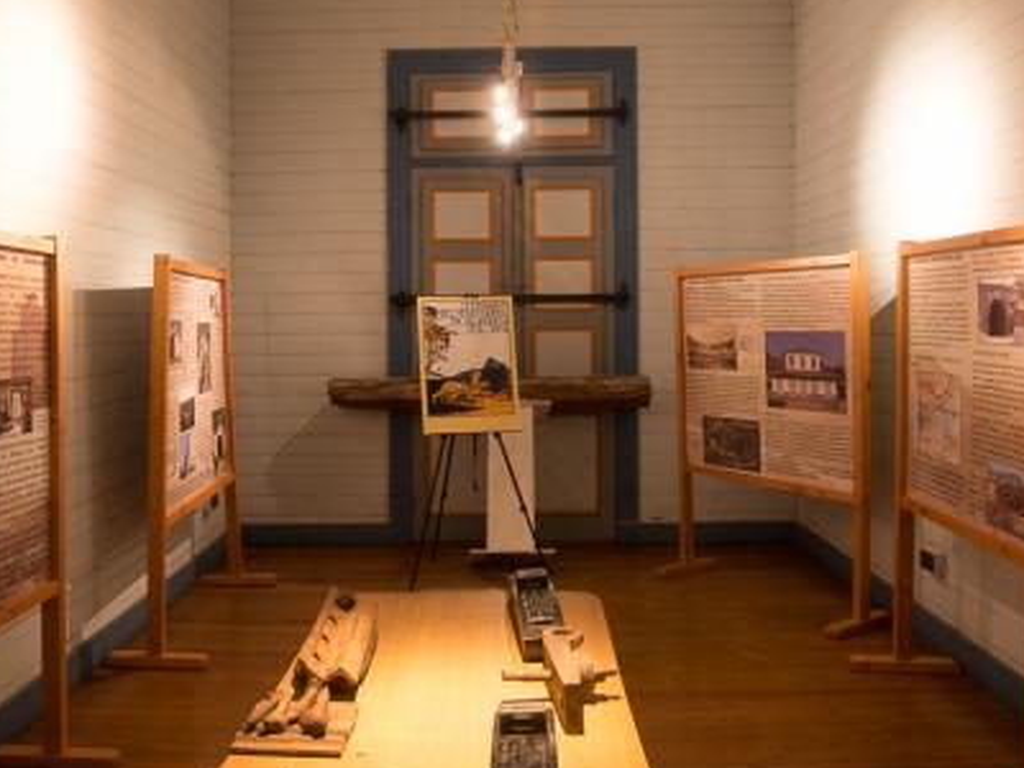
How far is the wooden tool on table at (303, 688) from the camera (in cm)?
198.1
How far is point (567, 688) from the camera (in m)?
1.94
